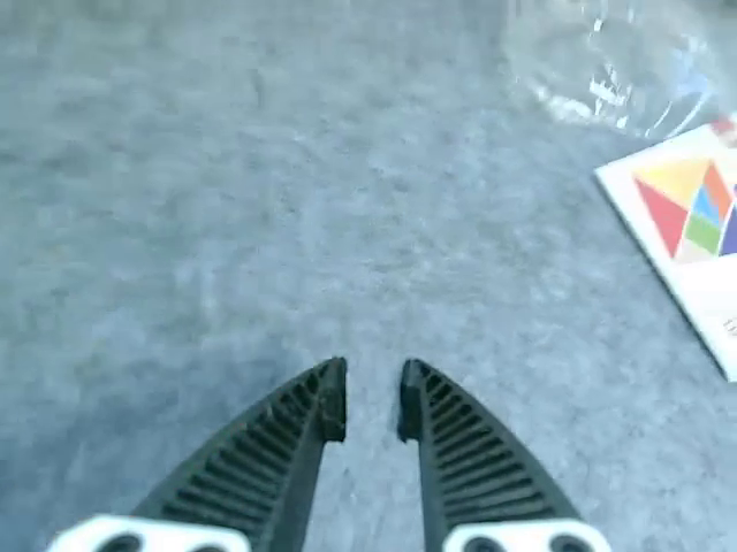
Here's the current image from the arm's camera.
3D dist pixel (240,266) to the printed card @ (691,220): 6.9 in
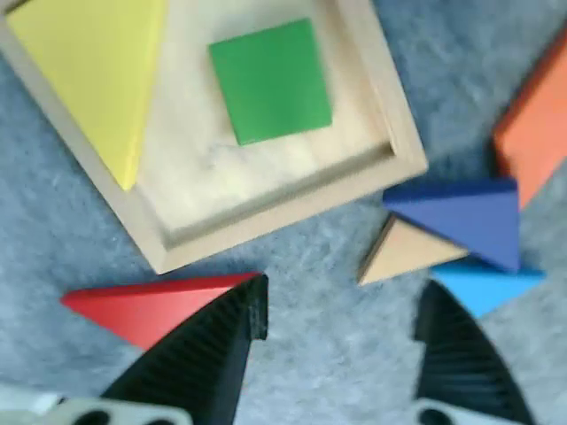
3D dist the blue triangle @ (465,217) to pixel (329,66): 2.9 in
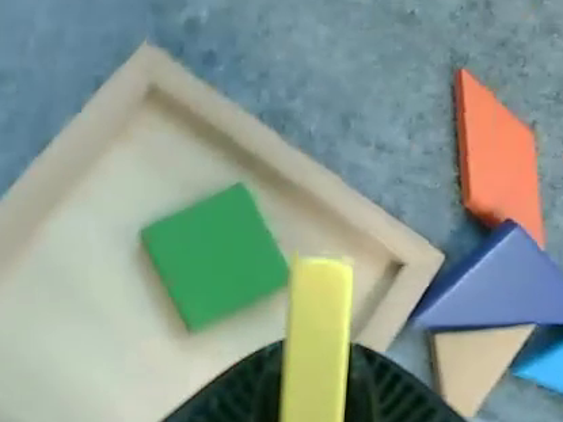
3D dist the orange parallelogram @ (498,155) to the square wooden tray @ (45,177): 5.7 in
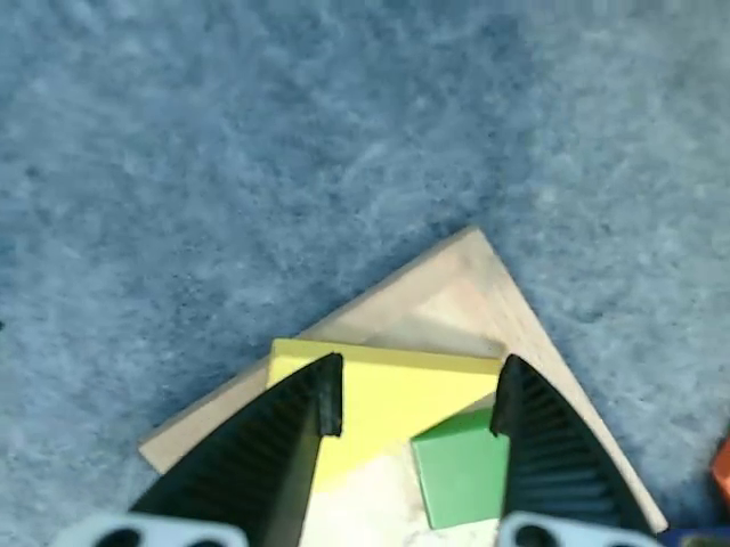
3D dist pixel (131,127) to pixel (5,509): 5.3 in
